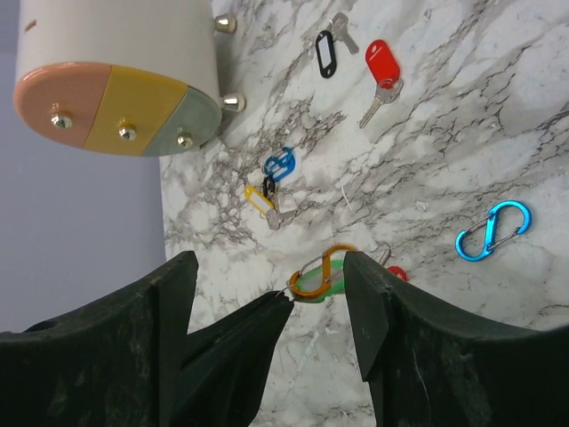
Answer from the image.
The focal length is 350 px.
distance from camera to the spot at column 218, row 353?
17.3 centimeters
From where this photo was taken, how far away is the spot at column 373, row 178?
30.5 centimeters
how far is the spot at column 207, row 280 from the spot at column 218, row 353 in real life
41.9 centimeters
depth from camera for the spot at column 551, row 286
20.0 centimeters
What's the distance between the spot at column 373, row 178 and the spot at column 102, row 276?
62.2 centimeters
how far apart the spot at column 28, row 36 and the spot at column 551, row 286
48.6 centimeters
Can you tell how far the spot at column 102, row 276 is from the camera?
70.6 centimeters
